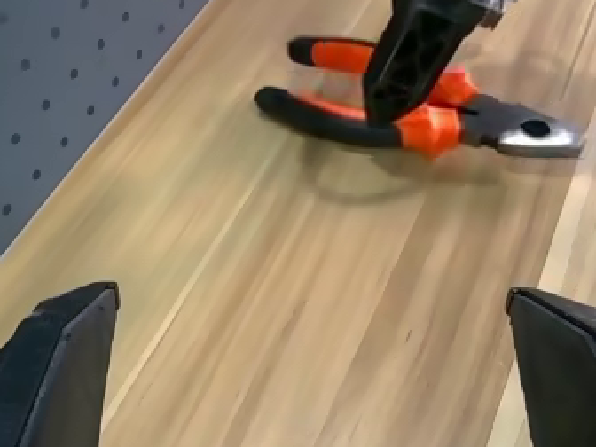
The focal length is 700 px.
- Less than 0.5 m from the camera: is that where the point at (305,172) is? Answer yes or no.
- Yes.
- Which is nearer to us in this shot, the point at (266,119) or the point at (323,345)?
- The point at (323,345).
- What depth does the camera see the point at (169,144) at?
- 0.364 m.
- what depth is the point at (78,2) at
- 0.339 m.
